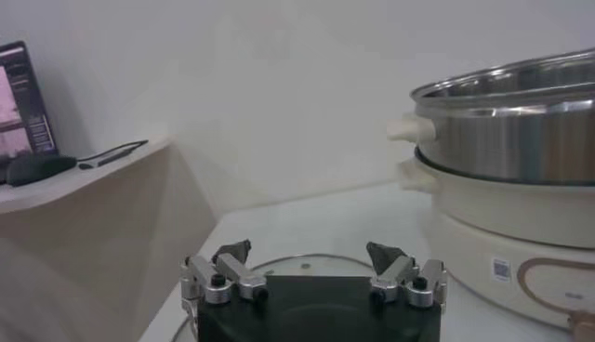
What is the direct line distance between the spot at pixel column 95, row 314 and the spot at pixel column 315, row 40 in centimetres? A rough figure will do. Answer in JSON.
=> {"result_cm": 99}
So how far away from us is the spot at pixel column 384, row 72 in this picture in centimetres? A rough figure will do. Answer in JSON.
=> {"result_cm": 63}
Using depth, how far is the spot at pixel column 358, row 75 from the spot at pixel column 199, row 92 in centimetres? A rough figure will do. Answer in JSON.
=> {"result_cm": 35}
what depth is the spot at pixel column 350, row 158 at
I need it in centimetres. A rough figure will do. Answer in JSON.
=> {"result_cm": 69}
